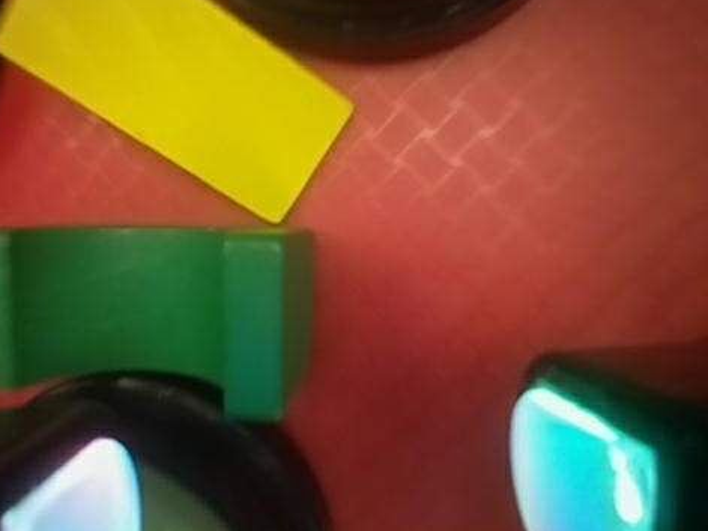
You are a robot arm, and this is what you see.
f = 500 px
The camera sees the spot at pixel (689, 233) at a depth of 96 millimeters.
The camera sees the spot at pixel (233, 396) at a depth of 76 millimeters.
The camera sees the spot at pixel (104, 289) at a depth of 92 millimeters.
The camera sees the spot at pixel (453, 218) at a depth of 100 millimeters.
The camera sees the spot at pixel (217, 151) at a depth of 94 millimeters.
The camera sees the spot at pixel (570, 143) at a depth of 97 millimeters.
